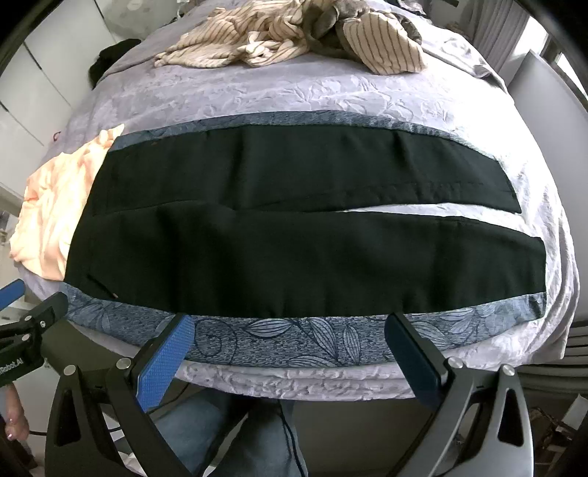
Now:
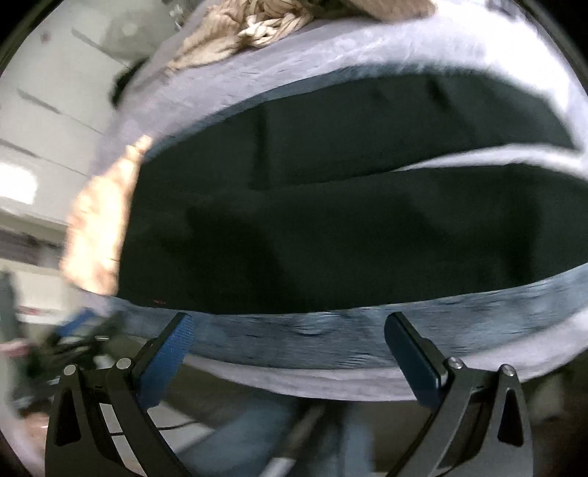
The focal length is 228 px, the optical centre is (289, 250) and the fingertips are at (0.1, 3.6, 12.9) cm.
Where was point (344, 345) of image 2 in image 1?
[294, 348]
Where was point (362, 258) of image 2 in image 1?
[312, 277]
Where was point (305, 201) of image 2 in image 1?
[274, 225]
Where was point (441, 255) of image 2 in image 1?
[376, 282]
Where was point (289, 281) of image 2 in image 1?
[250, 290]
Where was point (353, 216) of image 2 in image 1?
[312, 243]
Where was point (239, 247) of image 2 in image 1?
[208, 254]
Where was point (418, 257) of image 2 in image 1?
[358, 282]
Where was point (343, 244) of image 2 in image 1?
[299, 264]
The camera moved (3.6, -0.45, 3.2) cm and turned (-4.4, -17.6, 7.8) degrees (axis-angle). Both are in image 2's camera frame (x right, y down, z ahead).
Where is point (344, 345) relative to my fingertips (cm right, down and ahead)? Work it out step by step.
Match in image 1: (294, 348)
Lens distortion: too large to triangulate
Depth ≈ 18.0 cm
Right of the camera ≈ 4.8 cm
Down from the camera ≈ 8.2 cm
From the fingertips = (right, down, depth) − fingertips = (4.8, 8.2, 18.0) − (0.1, 3.6, 12.9) = (4.7, 4.6, 5.1) cm
Between the fingers? no
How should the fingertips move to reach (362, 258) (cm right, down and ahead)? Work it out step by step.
Match in image 1: (312, 277)
Lens distortion: too large to triangulate
Depth ≈ 18.0 cm
Right of the camera ≈ 6.0 cm
Down from the camera ≈ 0.6 cm
From the fingertips = (right, down, depth) − fingertips = (6.0, 0.6, 18.0) − (0.1, 3.6, 12.9) = (5.9, -3.0, 5.1) cm
Between the fingers? no
